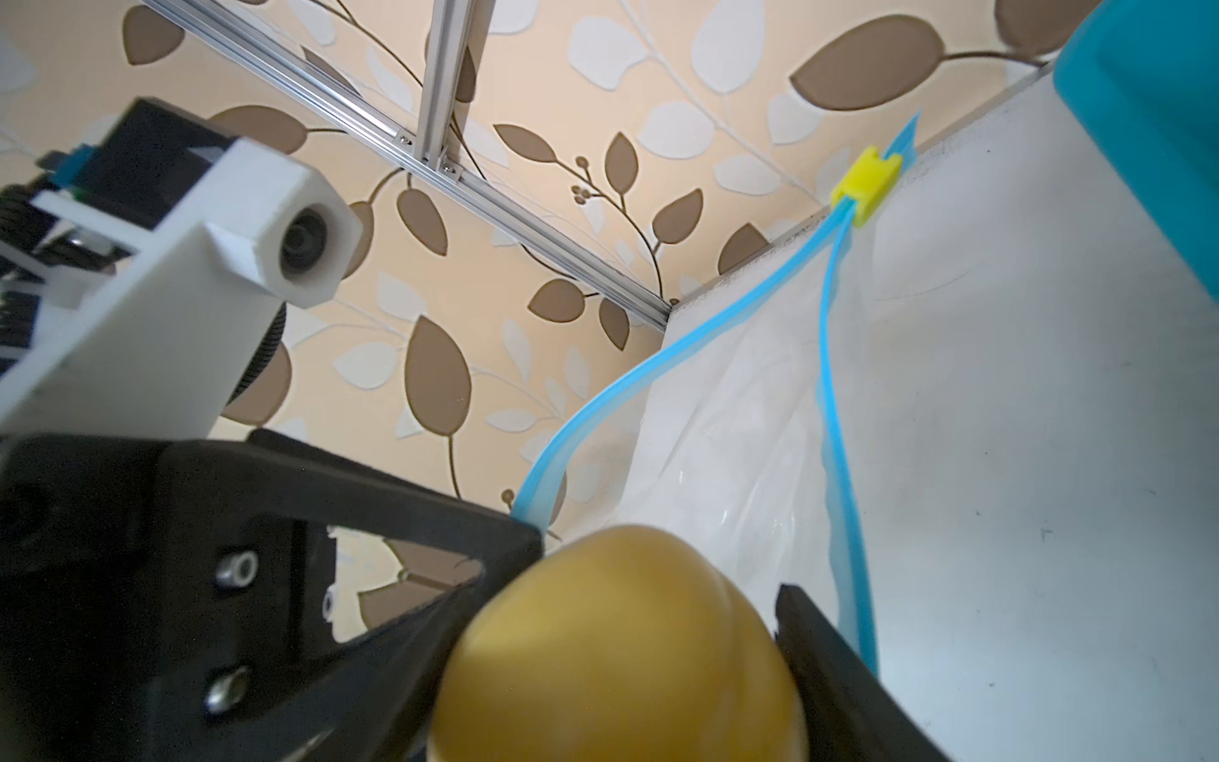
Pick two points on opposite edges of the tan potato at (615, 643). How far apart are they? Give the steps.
Real size ≈ 5.7 cm
Endpoints: (458, 643), (774, 643)
Size in pixels = 774 - 458 = 316 px
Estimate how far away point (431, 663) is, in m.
0.076
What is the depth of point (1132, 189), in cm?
15.0
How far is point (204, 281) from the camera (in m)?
0.105
